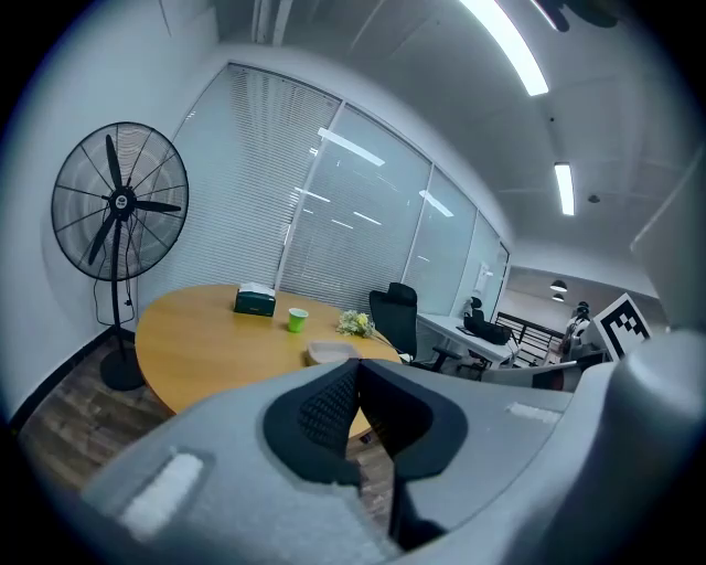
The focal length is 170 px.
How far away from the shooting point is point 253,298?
0.586 metres

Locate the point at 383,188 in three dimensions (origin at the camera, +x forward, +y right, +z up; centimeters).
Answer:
(133.3, 24.5, 80.0)

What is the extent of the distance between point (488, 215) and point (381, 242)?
224.8 cm

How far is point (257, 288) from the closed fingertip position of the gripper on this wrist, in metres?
0.670

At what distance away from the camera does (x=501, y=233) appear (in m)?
2.600

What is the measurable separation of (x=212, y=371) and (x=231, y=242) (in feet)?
3.072

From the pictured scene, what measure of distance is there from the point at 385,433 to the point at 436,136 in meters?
2.473

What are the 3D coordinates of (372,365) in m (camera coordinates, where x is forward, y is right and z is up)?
(0.096, 0.011, -0.053)

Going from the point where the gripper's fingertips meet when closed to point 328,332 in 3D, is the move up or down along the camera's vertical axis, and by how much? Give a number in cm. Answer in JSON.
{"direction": "down", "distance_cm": 17.1}

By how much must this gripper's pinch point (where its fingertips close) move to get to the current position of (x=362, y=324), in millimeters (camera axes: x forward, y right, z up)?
(634, 25, -152)

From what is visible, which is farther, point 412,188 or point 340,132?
point 412,188

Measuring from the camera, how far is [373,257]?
1.425m

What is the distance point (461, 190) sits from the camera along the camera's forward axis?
5.887ft

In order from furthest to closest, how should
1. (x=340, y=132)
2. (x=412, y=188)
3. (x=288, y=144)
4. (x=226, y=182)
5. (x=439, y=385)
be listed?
1. (x=412, y=188)
2. (x=340, y=132)
3. (x=288, y=144)
4. (x=226, y=182)
5. (x=439, y=385)

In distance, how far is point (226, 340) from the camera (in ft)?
1.279

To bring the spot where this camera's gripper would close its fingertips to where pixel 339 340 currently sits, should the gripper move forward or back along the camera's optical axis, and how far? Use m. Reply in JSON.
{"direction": "forward", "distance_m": 0.537}

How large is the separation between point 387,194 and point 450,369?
100.47 inches

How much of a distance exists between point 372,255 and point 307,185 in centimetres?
75.3

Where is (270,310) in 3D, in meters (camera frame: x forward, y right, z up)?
(0.634, -0.345, -0.126)

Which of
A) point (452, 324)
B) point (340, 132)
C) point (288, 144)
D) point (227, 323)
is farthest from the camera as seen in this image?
point (452, 324)

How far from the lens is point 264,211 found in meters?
0.984

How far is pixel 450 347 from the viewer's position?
7.442ft

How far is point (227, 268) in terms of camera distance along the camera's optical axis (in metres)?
0.947

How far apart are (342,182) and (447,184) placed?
1349mm

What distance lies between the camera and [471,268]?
87.52 inches

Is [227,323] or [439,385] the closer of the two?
[439,385]
